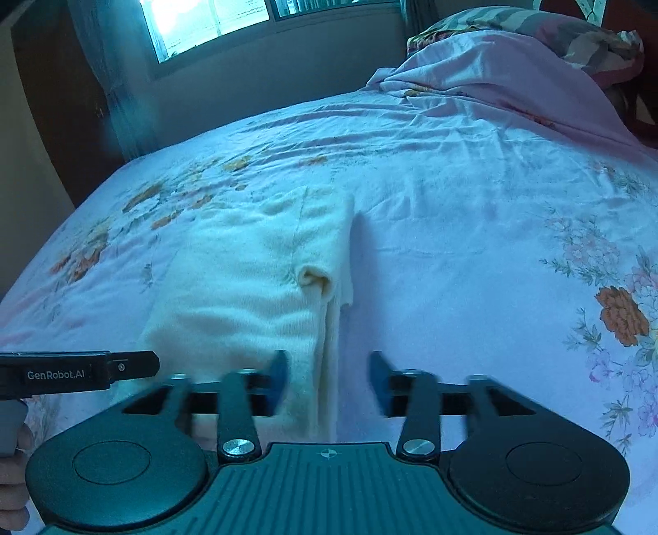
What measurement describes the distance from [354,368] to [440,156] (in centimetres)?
34.7

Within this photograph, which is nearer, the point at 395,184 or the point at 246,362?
the point at 246,362

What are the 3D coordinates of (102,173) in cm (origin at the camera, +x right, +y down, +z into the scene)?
(-173.7, -85.1, 177.5)

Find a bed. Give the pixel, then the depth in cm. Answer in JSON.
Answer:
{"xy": [472, 230], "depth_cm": 27.4}

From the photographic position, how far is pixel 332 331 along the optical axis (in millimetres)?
216

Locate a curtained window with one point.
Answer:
(230,20)

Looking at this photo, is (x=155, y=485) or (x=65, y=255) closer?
(x=155, y=485)

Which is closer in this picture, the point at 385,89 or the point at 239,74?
the point at 385,89

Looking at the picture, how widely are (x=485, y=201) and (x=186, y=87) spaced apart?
1.946 meters

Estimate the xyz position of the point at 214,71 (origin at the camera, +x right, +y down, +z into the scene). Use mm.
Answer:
(-692, -1283, 1436)

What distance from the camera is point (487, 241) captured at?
259mm

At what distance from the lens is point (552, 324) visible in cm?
18.2

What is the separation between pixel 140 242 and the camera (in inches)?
16.68

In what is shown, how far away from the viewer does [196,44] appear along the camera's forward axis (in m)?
1.422

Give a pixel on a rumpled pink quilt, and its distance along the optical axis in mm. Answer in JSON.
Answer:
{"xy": [493, 78], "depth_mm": 457}

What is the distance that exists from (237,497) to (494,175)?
41.9cm

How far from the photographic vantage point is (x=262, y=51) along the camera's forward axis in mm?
1382

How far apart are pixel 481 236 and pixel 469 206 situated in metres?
0.053

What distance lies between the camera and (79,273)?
435 millimetres

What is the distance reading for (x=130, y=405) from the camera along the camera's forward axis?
67 millimetres
